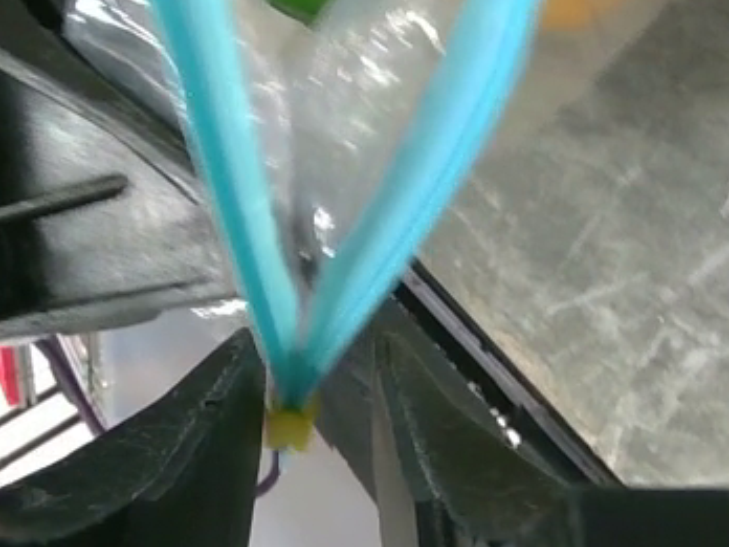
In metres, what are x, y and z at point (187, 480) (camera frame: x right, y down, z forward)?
(-0.018, 0.021, 0.084)

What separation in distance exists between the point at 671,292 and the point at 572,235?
0.041 metres

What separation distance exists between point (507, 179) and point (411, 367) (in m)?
0.195

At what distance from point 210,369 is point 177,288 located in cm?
2.6

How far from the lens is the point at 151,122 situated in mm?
141

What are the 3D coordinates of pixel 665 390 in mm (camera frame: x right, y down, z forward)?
(96, 37, 265)

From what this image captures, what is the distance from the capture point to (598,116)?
26.1cm

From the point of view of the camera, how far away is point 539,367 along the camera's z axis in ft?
1.029

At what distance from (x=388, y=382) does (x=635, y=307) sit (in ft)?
0.571

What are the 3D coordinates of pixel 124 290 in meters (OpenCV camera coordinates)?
(-0.044, 0.003, 0.150)

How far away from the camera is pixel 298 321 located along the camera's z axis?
0.138 m

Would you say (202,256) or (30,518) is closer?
(30,518)

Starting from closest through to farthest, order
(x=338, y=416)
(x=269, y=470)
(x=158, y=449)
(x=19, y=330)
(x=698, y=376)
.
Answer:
1. (x=158, y=449)
2. (x=19, y=330)
3. (x=698, y=376)
4. (x=338, y=416)
5. (x=269, y=470)

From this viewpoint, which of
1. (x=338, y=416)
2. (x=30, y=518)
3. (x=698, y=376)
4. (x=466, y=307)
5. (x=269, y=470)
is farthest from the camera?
(x=269, y=470)

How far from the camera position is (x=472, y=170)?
1.048 ft

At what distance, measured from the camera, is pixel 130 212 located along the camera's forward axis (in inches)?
5.72

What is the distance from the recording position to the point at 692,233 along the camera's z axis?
243 millimetres

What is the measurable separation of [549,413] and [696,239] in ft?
0.330

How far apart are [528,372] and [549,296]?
0.117 ft

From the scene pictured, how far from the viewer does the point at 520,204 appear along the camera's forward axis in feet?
0.989

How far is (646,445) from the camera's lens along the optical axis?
278mm

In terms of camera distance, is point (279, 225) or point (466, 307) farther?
point (466, 307)
